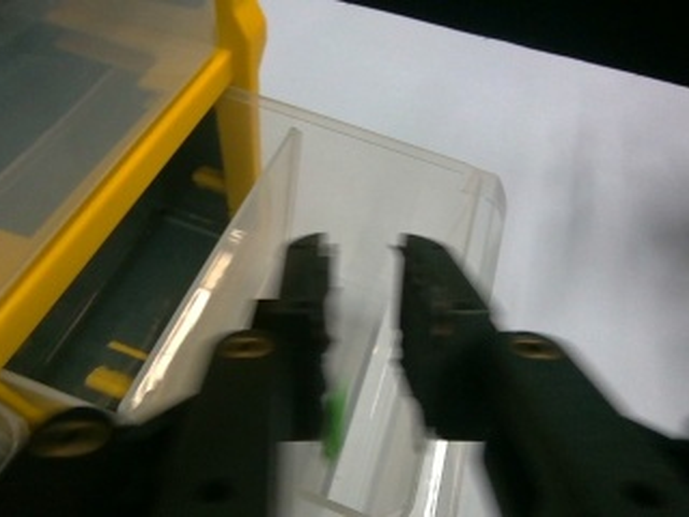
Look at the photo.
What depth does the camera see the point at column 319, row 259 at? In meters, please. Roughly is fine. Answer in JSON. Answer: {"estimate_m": 0.09}
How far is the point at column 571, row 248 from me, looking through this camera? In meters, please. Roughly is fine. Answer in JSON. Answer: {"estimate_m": 0.28}
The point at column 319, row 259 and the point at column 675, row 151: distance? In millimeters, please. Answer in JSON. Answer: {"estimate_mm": 363}
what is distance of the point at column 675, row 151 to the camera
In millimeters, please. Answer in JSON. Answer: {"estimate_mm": 351}
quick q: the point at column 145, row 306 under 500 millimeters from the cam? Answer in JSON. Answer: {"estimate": true}
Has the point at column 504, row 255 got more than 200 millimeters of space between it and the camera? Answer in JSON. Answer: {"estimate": true}
